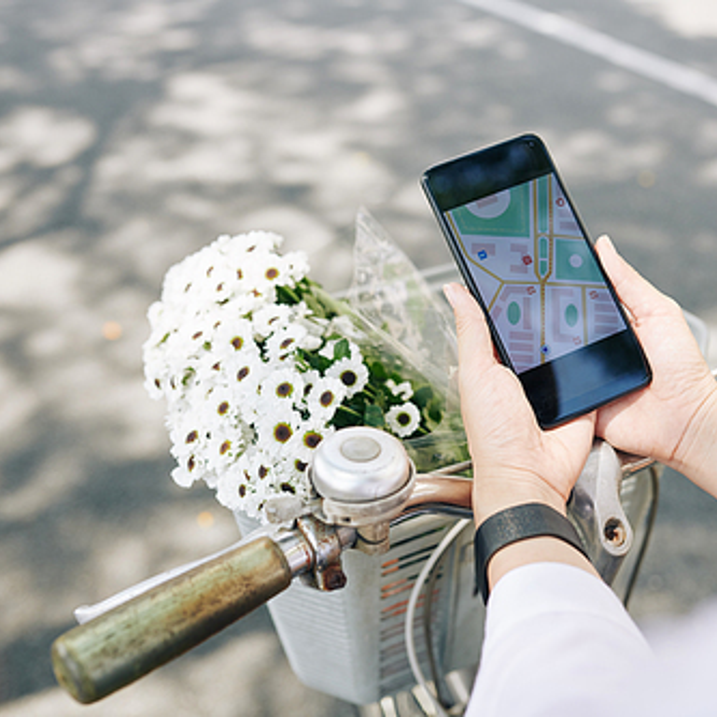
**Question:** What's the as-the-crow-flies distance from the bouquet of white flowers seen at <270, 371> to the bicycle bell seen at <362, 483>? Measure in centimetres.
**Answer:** 11.8 centimetres.

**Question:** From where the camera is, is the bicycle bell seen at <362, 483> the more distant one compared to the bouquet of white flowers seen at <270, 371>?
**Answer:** No.

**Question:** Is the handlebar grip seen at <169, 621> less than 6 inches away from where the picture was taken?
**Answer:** No.

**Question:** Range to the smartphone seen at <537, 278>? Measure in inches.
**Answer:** 20.8 inches.

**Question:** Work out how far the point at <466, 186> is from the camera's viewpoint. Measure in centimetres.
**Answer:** 51.5 centimetres.

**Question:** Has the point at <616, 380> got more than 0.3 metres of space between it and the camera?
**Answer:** Yes.

